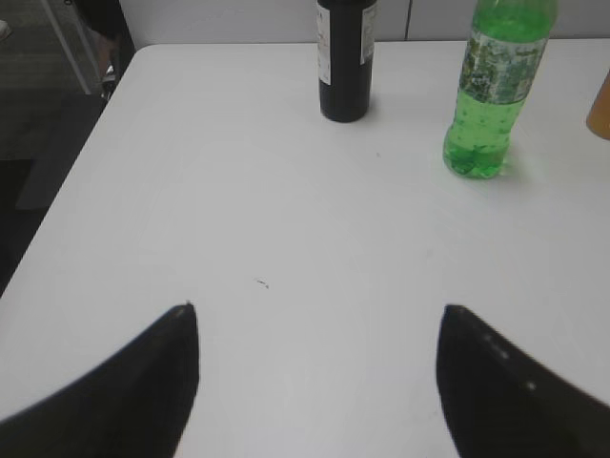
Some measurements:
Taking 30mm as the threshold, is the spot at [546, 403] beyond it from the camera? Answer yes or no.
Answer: Yes
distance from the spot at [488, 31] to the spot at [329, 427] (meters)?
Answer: roughly 0.302m
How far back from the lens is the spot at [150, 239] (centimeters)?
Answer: I'd say 40.8cm.
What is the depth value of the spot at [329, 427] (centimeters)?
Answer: The spot at [329, 427] sits about 30.6cm away.
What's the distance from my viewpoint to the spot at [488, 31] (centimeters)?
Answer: Approximately 35.0cm.
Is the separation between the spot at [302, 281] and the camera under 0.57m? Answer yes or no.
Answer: Yes
